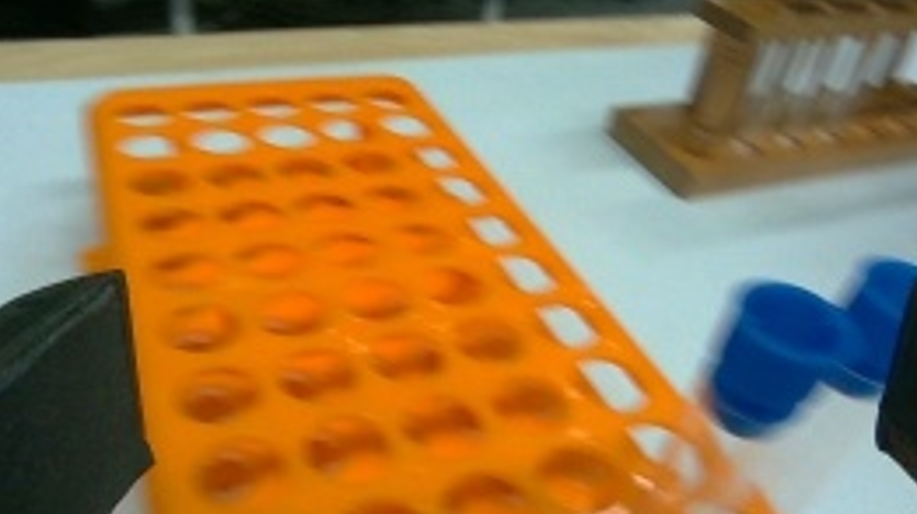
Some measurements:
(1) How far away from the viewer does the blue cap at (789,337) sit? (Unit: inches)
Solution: around 4.2 in
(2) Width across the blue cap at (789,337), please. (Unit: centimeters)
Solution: around 1.5 cm
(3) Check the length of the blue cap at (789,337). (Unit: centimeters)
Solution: around 2.2 cm
